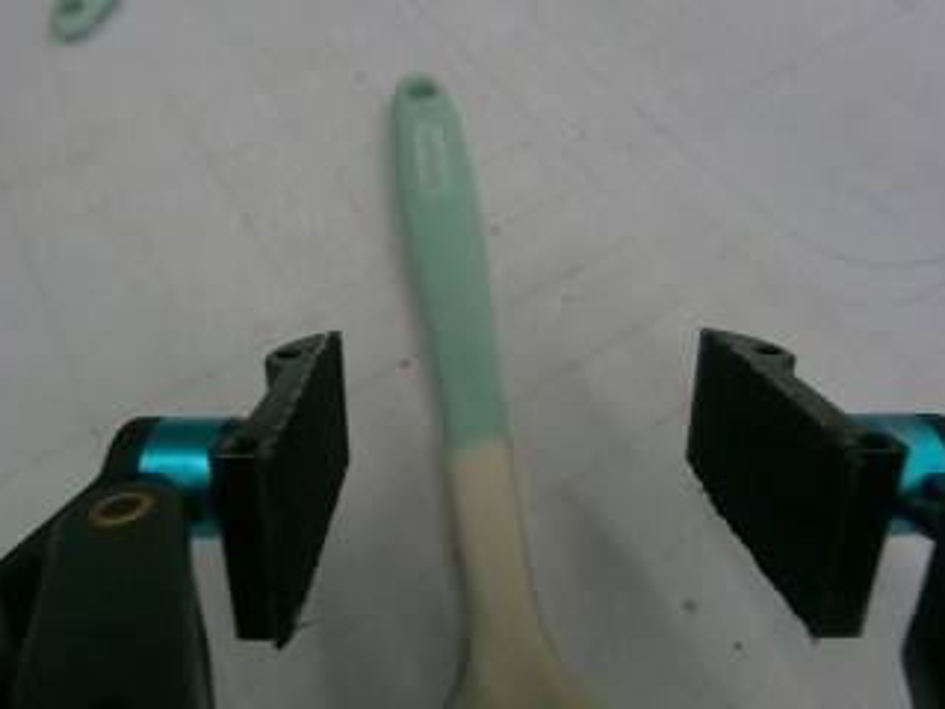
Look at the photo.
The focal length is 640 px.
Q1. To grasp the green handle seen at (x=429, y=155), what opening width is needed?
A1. Maybe 1.6 centimetres.

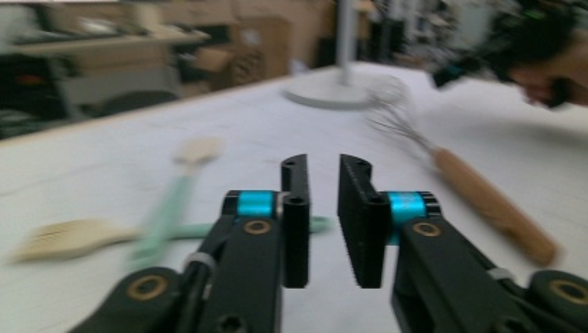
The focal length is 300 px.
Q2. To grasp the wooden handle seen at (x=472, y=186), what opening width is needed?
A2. Maybe 1.9 centimetres.

